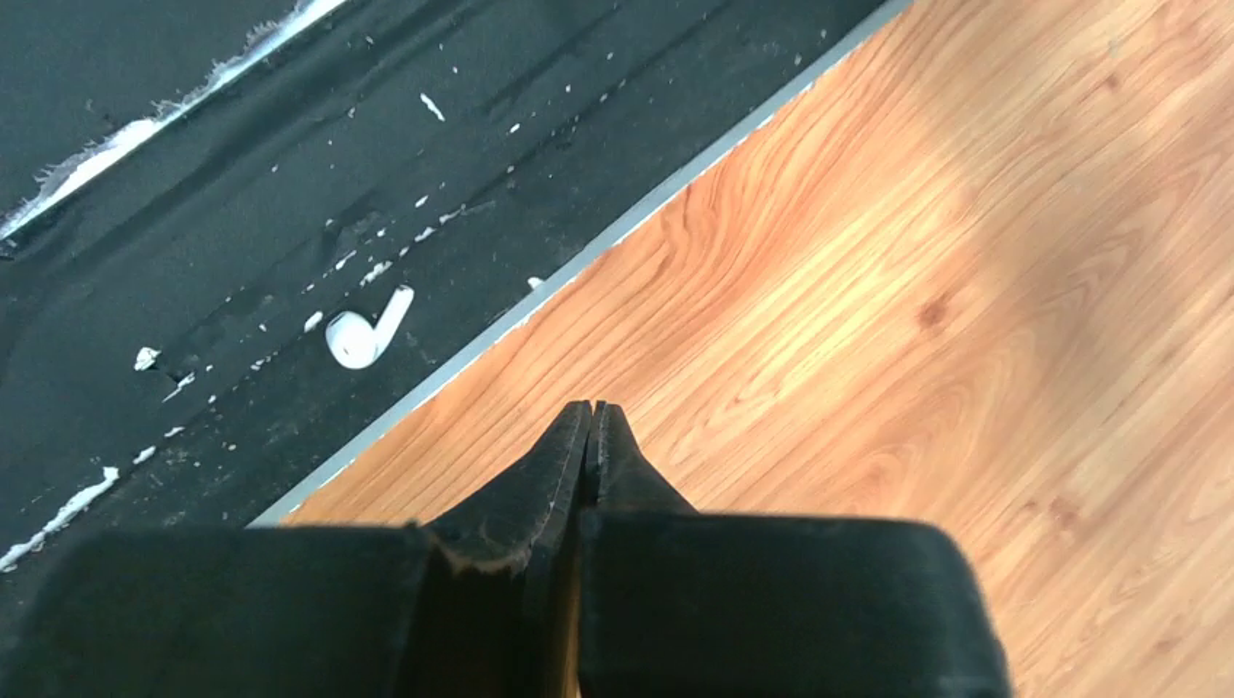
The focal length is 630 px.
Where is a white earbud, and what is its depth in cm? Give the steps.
Position in the image: (357, 341)
Endpoints: (330, 350), (403, 317)
Span in pixels = sqrt((403 - 330)^2 + (350 - 317)^2) = 80 px
Real span: about 2.3 cm
Depth = focal length * real span / span in pixels = 630 * 2.3 / 80 = 18.1 cm
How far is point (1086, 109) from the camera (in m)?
0.27
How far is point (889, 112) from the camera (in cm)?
23.6
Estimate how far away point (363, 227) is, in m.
0.18
